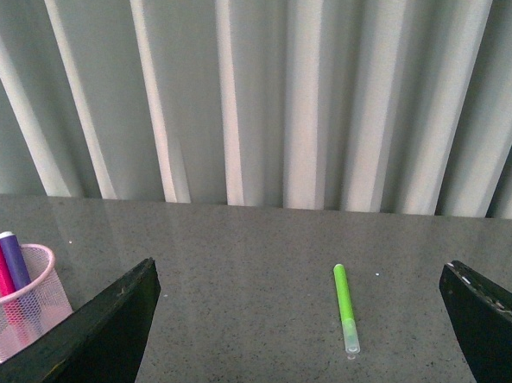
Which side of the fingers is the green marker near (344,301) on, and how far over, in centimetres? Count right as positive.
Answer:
+9.0
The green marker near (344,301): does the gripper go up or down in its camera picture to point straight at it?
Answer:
down
